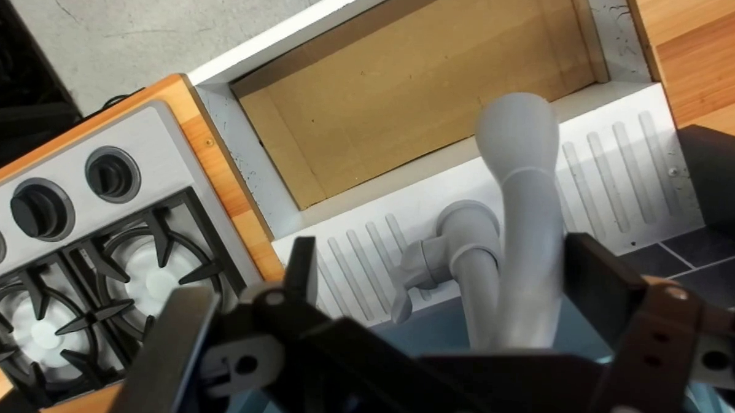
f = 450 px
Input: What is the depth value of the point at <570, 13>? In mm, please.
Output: The distance between the lens and the point at <570, 13> is 398 mm.
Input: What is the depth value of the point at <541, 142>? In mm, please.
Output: The distance between the lens and the point at <541, 142> is 187 mm.
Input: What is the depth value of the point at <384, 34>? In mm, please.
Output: The distance between the lens and the point at <384, 34> is 421 mm.
